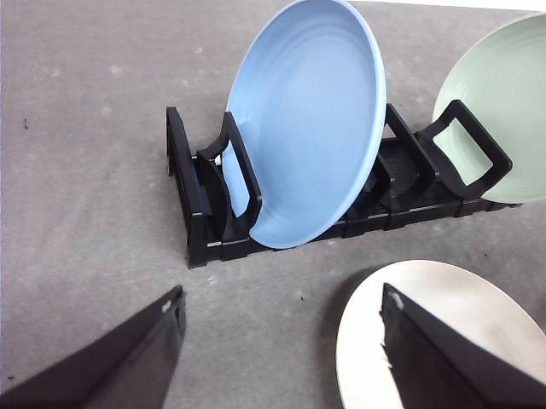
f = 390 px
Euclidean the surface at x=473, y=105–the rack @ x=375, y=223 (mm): 203
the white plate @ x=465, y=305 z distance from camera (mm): 367
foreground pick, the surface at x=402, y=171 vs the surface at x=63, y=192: surface at x=63, y=192
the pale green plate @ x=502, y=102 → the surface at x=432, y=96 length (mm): 152
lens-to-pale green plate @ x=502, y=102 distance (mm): 444
